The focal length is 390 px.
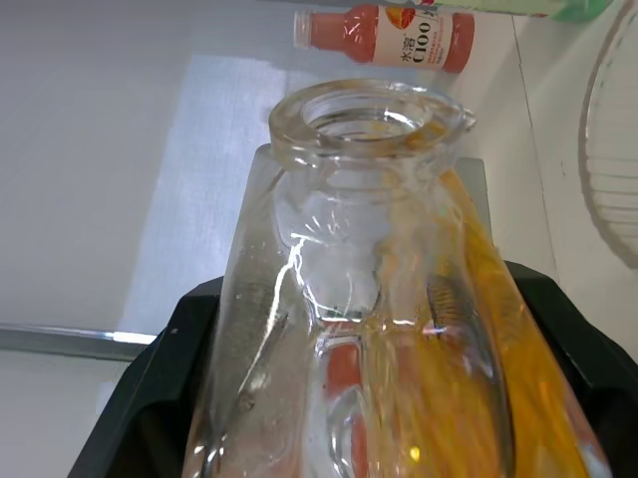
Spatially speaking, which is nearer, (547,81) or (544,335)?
(544,335)

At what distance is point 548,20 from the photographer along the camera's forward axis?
10.84 inches

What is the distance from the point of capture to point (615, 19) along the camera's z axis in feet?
0.680

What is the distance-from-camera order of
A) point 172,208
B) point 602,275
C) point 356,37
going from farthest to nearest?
point 172,208 > point 356,37 > point 602,275

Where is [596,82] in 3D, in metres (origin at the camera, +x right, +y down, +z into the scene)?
(0.156, -0.088, 0.216)

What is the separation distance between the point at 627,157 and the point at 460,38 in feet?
0.944

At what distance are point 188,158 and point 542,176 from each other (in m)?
0.485

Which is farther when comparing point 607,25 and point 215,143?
point 215,143

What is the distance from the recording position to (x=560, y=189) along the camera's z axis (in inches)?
9.62

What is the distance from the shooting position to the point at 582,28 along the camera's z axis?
236 millimetres

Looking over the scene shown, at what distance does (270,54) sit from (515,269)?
0.674m

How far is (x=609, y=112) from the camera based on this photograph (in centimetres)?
20.2

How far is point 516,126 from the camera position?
309 millimetres

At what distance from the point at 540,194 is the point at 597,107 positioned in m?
0.070

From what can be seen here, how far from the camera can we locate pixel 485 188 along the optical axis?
34.8 centimetres

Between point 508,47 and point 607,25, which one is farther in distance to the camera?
point 508,47

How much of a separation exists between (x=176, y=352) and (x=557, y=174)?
26.3 cm

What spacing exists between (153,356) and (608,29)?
0.895 ft

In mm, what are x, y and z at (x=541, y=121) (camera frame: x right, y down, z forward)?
(158, -83, 274)

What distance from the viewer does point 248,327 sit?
2.67 inches

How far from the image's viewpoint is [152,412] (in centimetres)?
6.0

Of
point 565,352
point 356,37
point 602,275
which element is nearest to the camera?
point 565,352

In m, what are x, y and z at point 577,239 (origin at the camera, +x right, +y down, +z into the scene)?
(0.150, 0.000, 0.224)
